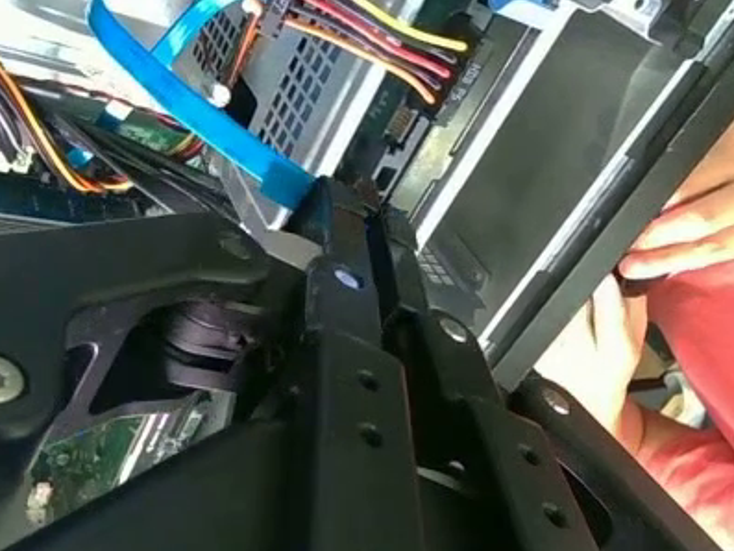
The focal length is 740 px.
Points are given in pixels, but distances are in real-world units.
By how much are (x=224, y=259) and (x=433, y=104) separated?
99mm

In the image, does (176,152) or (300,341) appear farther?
(176,152)

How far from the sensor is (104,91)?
0.825 feet

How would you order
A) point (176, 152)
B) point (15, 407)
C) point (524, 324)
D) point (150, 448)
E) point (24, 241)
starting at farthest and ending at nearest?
1. point (150, 448)
2. point (176, 152)
3. point (524, 324)
4. point (24, 241)
5. point (15, 407)

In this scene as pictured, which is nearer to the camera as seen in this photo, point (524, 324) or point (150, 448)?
point (524, 324)

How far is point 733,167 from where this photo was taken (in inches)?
18.44

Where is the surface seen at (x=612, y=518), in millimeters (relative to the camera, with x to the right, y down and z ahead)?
(34, 34, 106)

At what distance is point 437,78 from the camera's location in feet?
0.613

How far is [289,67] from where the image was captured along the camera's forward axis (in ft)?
0.754

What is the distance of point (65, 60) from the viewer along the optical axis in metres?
0.300

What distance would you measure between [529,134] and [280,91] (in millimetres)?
94

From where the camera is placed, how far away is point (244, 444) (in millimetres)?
81

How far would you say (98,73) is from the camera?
0.249 m

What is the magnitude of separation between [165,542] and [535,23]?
0.159 meters

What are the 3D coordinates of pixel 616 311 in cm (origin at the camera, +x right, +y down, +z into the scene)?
(16.5, 2.4, 50.4)

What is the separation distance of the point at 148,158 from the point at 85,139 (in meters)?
0.025

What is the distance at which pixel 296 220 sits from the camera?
15.6 centimetres

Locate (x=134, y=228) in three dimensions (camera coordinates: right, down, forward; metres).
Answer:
(-0.032, -0.007, 0.100)

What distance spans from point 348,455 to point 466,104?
5.70 inches

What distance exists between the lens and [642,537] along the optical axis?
0.335ft

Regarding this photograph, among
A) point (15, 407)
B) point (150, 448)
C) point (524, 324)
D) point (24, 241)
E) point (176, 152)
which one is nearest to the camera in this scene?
point (15, 407)

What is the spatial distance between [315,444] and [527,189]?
20.0 cm
